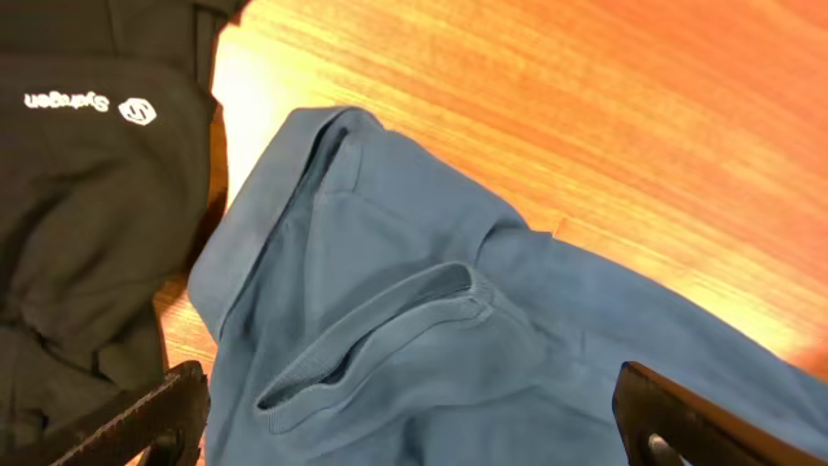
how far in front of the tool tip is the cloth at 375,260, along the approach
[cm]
Looks like 18.4 cm.
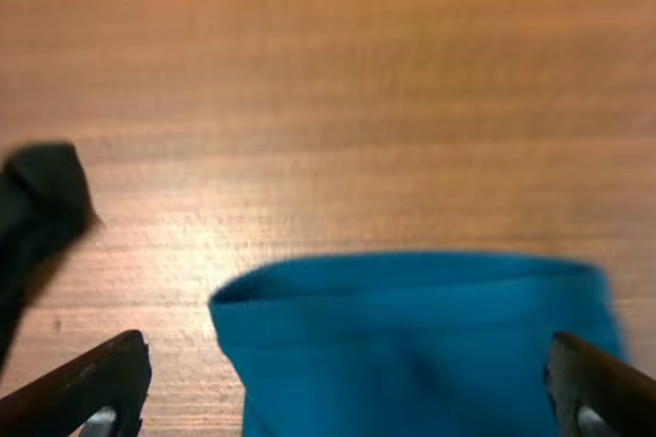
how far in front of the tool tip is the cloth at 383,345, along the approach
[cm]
Looks like 7.5 cm.
